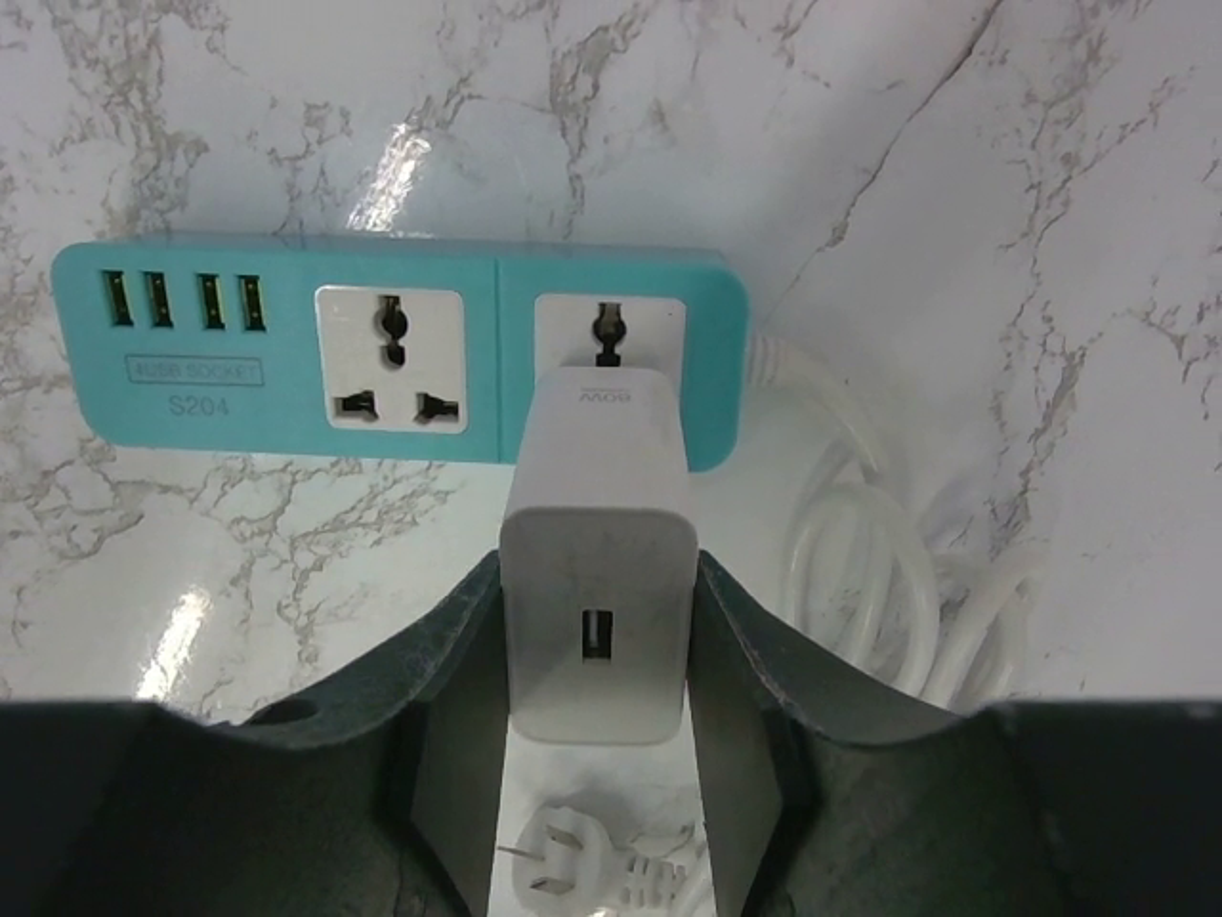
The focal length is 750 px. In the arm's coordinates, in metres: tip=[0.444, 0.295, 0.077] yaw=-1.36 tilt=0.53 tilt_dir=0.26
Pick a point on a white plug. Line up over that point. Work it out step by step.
White plug: at (600, 549)
Going straight down, the gripper lands at: (597, 564)
Gap right in the image ≈ 0.001 m
Gap up in the image ≈ 0.016 m
Image right, in the arm's axes = (cos(yaw), sin(yaw)) = (cos(-1.36), sin(-1.36)) = (0.209, -0.978)
Image up, in the arm's axes = (-sin(yaw), cos(yaw)) = (0.978, 0.209)
Move = gap right · image right + gap up · image up = 0.001 · (0.209, -0.978) + 0.016 · (0.978, 0.209) = (0.016, 0.002) m
Goal = tip + move = (0.444, 0.295) + (0.016, 0.002) = (0.460, 0.297) m
Length of the move = √(0.016² + 0.002²) = 0.016 m
Lined up already (within 0.02 m)? 0.016 < 0.02, so yes
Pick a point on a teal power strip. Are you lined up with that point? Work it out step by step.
Teal power strip: at (197, 348)
Going straight down, the gripper lands at: (597, 564)
Gap right in the image ≈ -0.094 m
Gap up in the image ≈ 0.038 m
Image right, in the arm's axes = (cos(yaw), sin(yaw)) = (cos(-1.36), sin(-1.36)) = (0.209, -0.978)
Image up, in the arm's axes = (-sin(yaw), cos(yaw)) = (0.978, 0.209)
Move = gap right · image right + gap up · image up = -0.094 · (0.209, -0.978) + 0.038 · (0.978, 0.209) = (0.018, 0.100) m
Goal = tip + move = (0.444, 0.295) + (0.018, 0.100) = (0.462, 0.395) m
Length of the move = √(0.018² + 0.100²) = 0.102 m
Lined up (within 0.02 m)? 0.102 ≥ 0.02, so no
